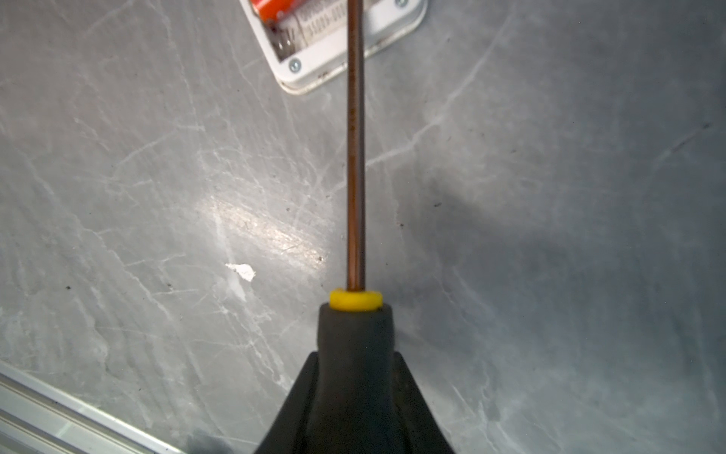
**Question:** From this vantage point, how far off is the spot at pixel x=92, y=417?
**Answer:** around 15.2 cm

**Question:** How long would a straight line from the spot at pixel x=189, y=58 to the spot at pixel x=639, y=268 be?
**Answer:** around 18.5 cm

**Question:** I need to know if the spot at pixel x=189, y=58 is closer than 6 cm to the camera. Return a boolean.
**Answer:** false

